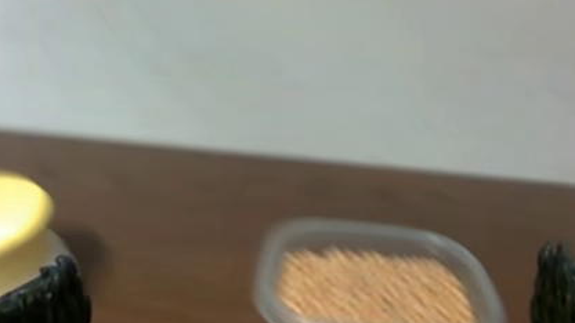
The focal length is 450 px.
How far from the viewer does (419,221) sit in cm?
52.4

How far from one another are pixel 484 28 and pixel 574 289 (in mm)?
569

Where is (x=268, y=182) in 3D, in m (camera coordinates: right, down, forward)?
(-0.023, 0.027, 0.572)

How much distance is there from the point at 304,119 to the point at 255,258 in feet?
0.836

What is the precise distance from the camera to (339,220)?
507mm

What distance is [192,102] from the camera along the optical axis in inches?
24.62

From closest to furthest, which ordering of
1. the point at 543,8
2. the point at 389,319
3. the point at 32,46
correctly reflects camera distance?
the point at 389,319, the point at 543,8, the point at 32,46

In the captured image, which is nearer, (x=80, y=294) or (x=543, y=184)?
(x=80, y=294)

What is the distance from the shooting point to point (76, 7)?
0.575 m

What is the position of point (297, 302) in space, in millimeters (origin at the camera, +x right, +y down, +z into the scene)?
(7, 97, 313)

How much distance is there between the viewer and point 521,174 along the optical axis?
65.7 cm

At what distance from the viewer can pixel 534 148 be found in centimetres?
63.8

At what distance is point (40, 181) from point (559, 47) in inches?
26.72

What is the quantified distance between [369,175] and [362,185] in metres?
0.034

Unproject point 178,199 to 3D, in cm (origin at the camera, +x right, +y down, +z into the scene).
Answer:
(-12.4, 4.3, 52.2)

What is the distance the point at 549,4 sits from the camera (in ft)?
1.821

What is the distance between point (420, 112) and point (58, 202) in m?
0.469

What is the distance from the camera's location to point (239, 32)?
0.582 metres

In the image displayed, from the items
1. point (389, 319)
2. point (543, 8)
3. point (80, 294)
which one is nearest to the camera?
point (80, 294)

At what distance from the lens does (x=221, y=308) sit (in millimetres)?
373

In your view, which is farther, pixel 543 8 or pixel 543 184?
pixel 543 184

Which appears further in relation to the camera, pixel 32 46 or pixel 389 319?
pixel 32 46

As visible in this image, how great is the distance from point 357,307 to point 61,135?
529mm
